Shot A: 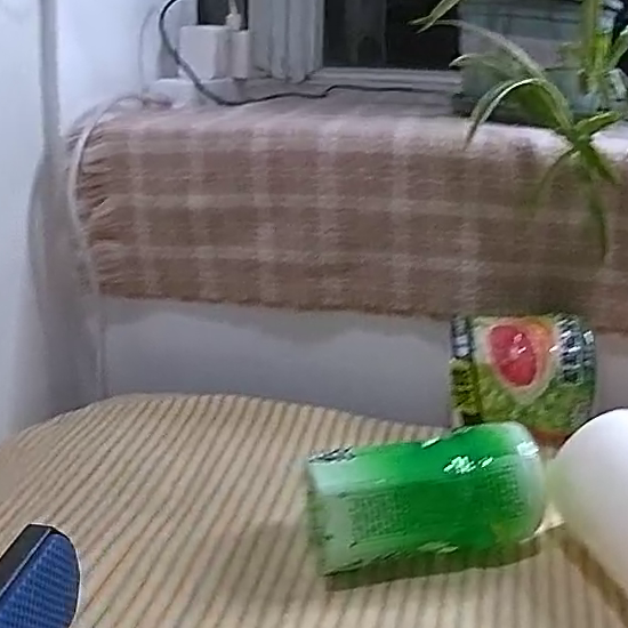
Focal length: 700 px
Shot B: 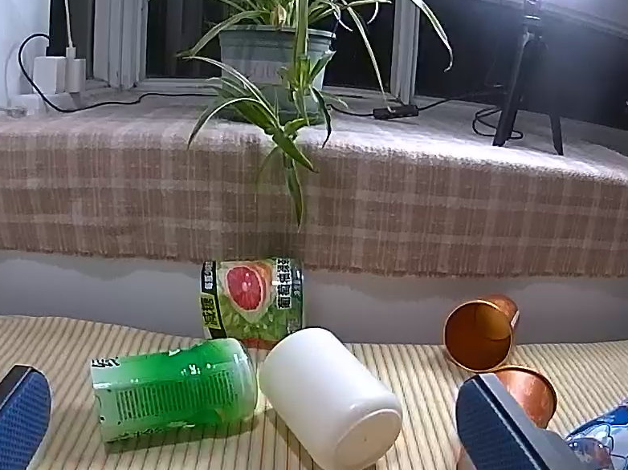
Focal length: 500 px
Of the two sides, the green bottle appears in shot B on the left.
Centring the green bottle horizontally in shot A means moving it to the left.
